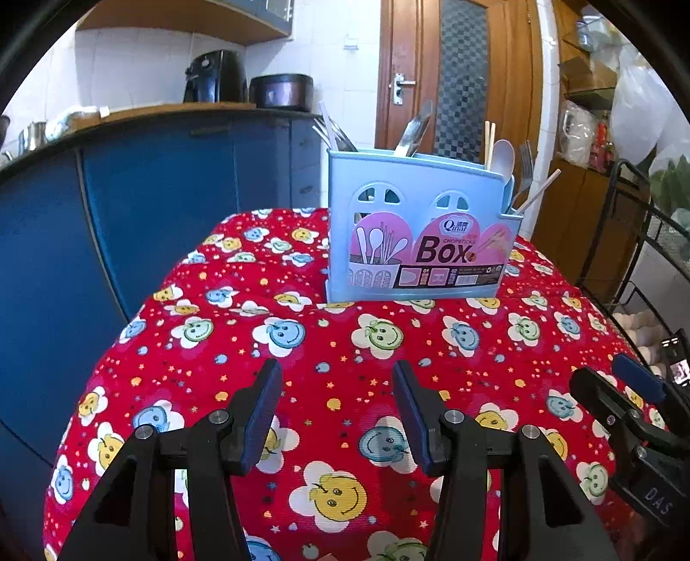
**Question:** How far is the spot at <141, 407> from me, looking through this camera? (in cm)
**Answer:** Close to 12.8 centimetres.

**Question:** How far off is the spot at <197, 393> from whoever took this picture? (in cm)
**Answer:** 14.9 centimetres from the camera.

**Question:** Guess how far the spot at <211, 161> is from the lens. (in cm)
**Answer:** About 59.6 centimetres.

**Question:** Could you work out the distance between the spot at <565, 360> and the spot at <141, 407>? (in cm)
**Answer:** roughly 35.2 centimetres

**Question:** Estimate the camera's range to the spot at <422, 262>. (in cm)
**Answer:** The depth is 22.3 centimetres.

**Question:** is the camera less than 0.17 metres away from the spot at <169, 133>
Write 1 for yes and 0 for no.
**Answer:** 0

